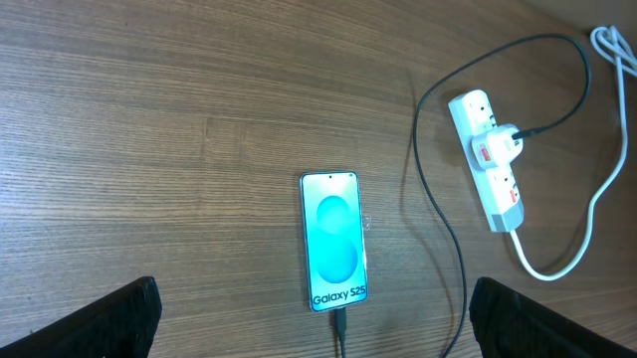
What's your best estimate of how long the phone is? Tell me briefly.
I make the phone about 145 millimetres.
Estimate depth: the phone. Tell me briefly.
It's roughly 355 millimetres from the lens.
